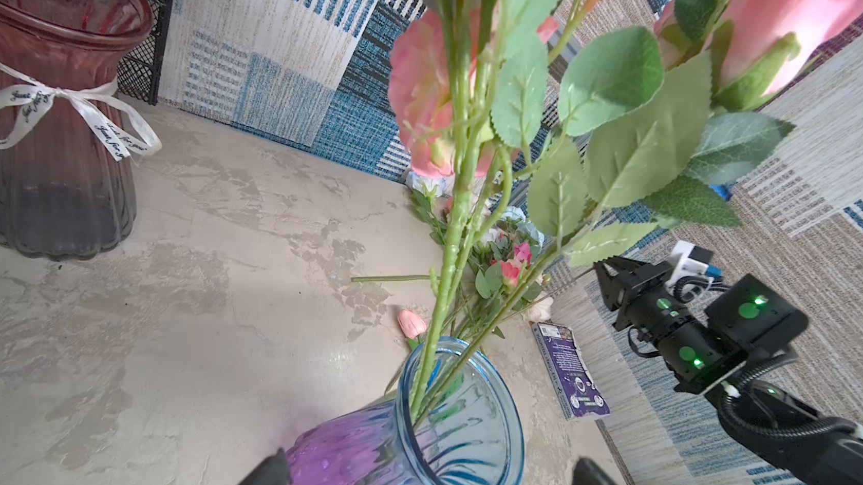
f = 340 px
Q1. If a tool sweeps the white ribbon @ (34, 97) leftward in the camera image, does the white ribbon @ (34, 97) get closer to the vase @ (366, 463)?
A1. no

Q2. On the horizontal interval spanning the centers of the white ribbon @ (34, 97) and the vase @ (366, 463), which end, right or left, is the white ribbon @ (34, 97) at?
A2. left

